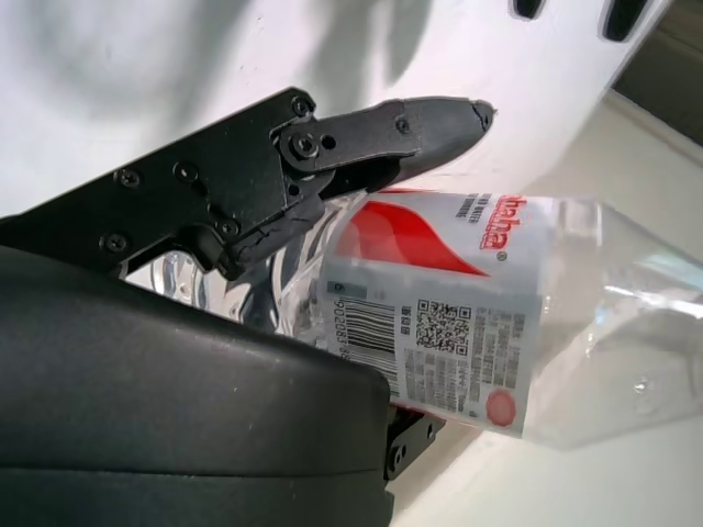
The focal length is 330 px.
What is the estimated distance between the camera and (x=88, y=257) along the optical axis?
0.202ft

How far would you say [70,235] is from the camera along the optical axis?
6.1 cm

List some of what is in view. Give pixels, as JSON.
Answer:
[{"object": "label", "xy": [461, 298]}]

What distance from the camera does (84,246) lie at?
61 mm
